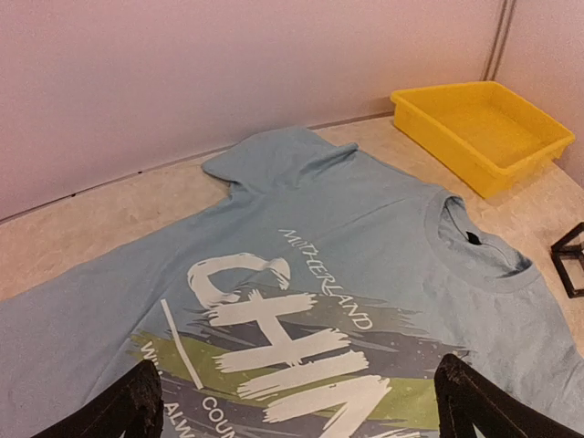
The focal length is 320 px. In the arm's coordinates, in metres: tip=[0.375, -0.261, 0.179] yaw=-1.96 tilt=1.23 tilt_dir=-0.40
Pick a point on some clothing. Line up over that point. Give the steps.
Clothing: at (319, 292)
Spot straight below the gripper: (289, 435)
Error right in the picture: about 0.030 m
Error up in the picture: about 0.135 m
Picture right, in the arm's axes = (cos(yaw), sin(yaw)) = (cos(-1.96), sin(-1.96)) = (-0.379, -0.925)
Picture up, in the arm's axes = (-sin(yaw), cos(yaw)) = (0.925, -0.379)
Move = error right * picture right + error up * picture up = 0.030 * (-0.379, -0.925) + 0.135 * (0.925, -0.379) = (0.114, -0.079) m
Goal = tip + move = (0.375, -0.261) + (0.114, -0.079) = (0.489, -0.340) m
Length of the move = sqrt(0.114^2 + (-0.079)^2) = 0.139 m
Lined up to begin with (within 0.02 m)? 0.139 >= 0.02, so no
